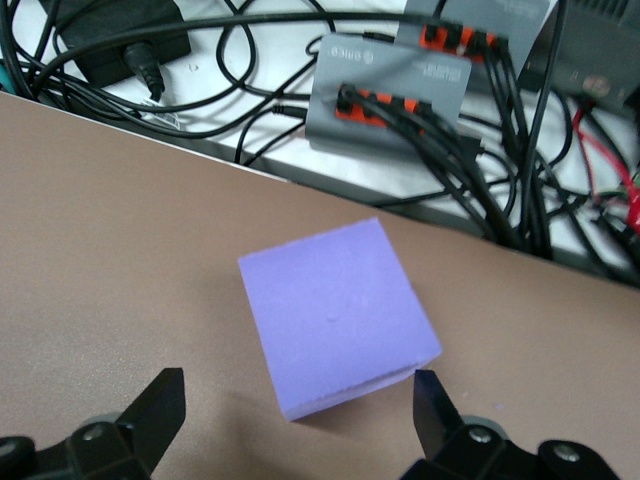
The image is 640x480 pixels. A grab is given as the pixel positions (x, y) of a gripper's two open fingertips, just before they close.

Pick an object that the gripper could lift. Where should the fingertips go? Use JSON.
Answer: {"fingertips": [[228, 338], [426, 310]]}

